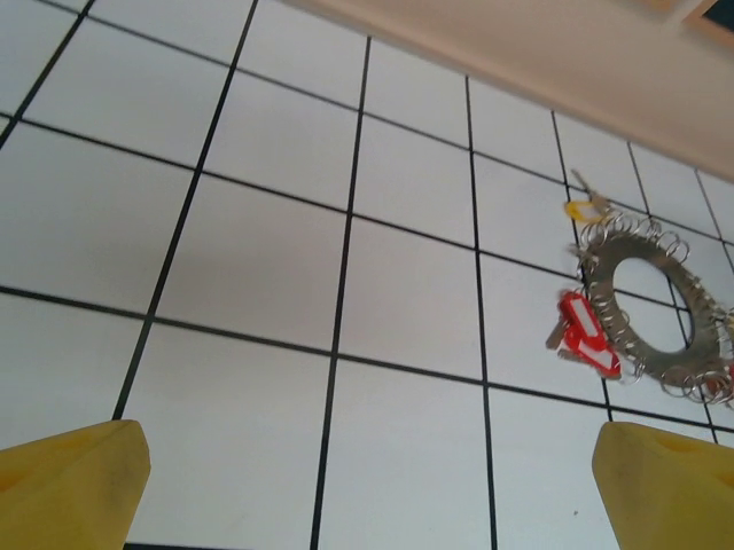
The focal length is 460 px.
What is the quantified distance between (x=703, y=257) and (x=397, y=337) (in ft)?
1.163

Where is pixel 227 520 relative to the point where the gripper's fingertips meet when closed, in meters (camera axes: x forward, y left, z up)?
(0.111, 0.064, -0.076)

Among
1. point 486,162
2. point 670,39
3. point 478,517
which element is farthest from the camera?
point 670,39

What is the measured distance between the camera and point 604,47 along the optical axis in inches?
17.33

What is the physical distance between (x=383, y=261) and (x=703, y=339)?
11.51 inches

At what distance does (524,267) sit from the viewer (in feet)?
1.130

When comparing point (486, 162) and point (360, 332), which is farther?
point (486, 162)

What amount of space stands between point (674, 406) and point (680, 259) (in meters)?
0.157

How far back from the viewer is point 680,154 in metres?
0.521

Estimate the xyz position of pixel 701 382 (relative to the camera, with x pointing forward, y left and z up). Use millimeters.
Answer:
(357, -267, -83)

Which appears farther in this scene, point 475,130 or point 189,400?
point 475,130

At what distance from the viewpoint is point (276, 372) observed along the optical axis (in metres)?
0.242

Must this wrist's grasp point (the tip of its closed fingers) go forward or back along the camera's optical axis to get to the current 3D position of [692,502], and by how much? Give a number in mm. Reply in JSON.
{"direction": "back", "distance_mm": 26}

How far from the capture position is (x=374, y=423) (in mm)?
249

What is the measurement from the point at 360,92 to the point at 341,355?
22.3 cm

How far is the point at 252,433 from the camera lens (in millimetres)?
225

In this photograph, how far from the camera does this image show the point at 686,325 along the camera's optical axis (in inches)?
15.08

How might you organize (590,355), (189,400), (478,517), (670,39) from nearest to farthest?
(189,400), (478,517), (590,355), (670,39)

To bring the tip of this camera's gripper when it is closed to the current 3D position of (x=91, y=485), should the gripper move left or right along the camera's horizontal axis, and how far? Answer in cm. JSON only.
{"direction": "left", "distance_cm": 4.9}

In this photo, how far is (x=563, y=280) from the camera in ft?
1.161

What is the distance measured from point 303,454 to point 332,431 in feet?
0.063

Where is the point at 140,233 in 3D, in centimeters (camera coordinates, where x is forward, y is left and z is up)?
(25.0, 12.4, 2.5)

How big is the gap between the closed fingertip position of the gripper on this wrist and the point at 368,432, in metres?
0.160

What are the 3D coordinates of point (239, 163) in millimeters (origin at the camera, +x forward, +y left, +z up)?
(294, 82, 74)

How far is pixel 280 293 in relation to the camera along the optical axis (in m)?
0.264

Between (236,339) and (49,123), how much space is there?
0.168m

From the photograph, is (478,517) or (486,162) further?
(486,162)
